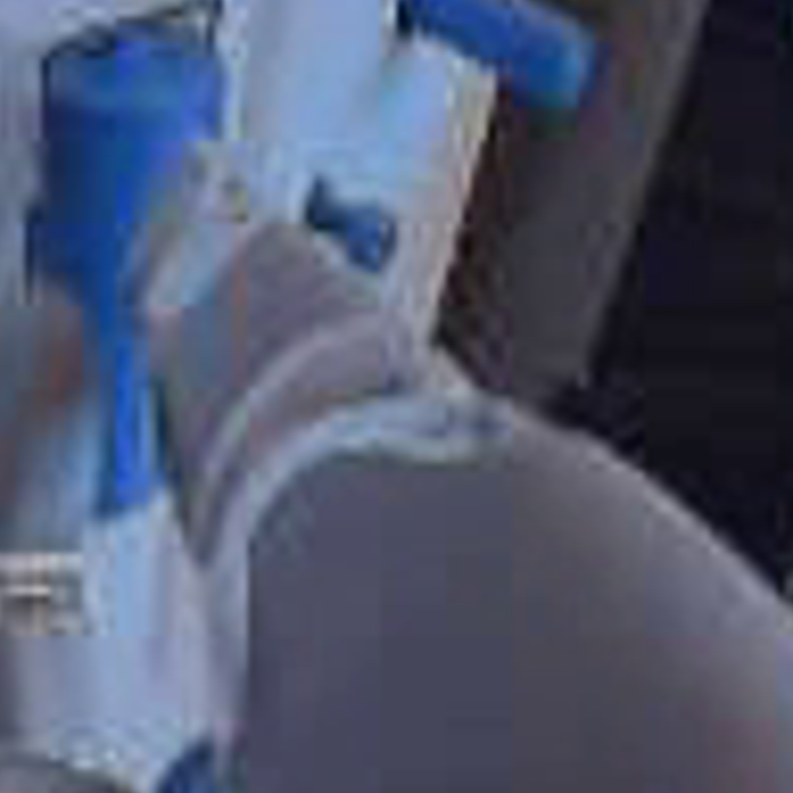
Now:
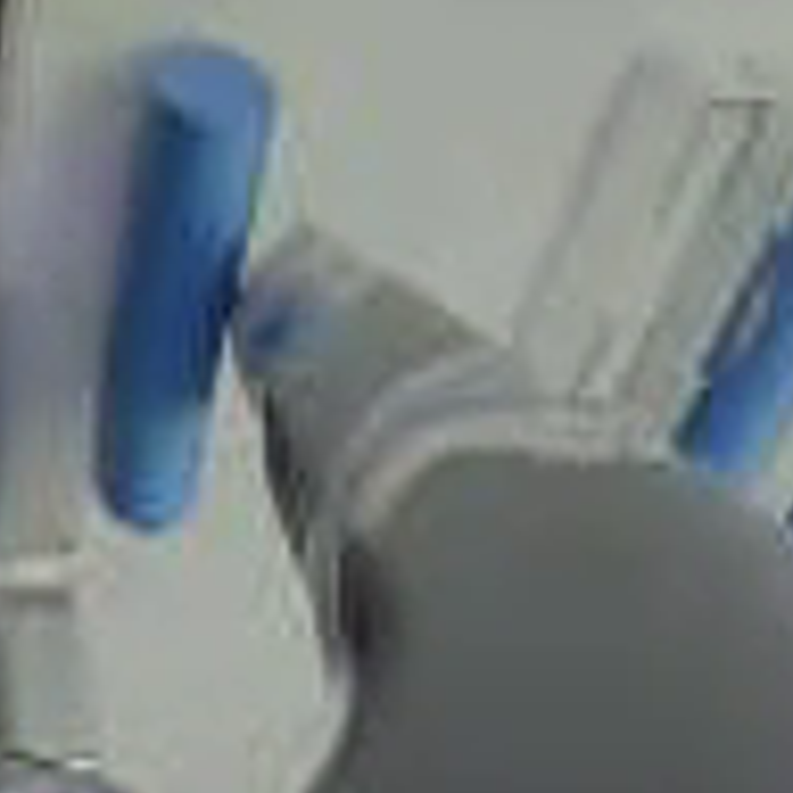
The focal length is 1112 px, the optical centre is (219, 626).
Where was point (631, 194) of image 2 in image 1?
out of view
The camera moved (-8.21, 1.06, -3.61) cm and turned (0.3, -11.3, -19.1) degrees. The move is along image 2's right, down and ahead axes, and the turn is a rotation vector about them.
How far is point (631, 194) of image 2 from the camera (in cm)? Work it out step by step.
In image 1: out of view, so can't triangulate
Depth by eye ≈ 17.3 cm
